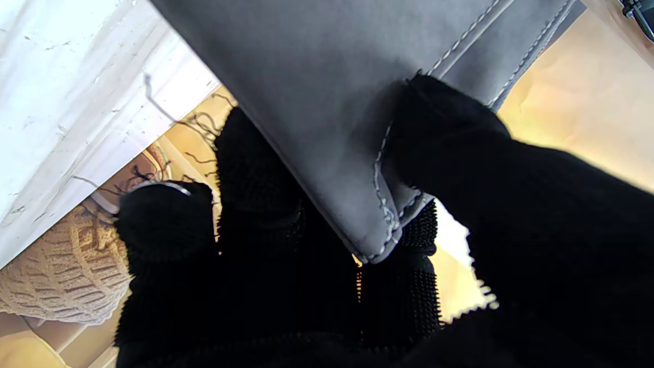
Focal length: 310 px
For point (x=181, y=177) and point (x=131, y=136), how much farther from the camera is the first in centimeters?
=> 9.1 cm
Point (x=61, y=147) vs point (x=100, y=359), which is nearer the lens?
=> point (x=61, y=147)
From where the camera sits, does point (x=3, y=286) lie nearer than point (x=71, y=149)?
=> no
